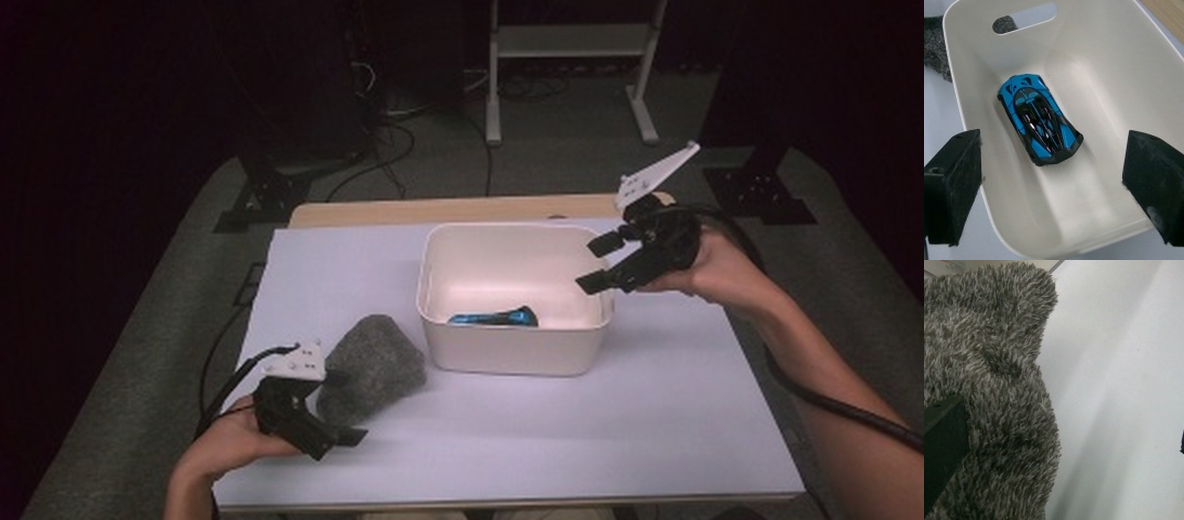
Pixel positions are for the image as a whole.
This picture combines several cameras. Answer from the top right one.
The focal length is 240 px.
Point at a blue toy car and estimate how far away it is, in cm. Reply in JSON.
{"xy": [1039, 117], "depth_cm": 30.3}
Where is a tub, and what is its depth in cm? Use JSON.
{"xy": [1182, 106], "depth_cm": 21.3}
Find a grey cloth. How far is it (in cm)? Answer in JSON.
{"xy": [925, 42], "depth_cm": 35.1}
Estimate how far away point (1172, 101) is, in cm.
22.4
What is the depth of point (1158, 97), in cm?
24.3
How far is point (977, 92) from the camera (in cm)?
29.3
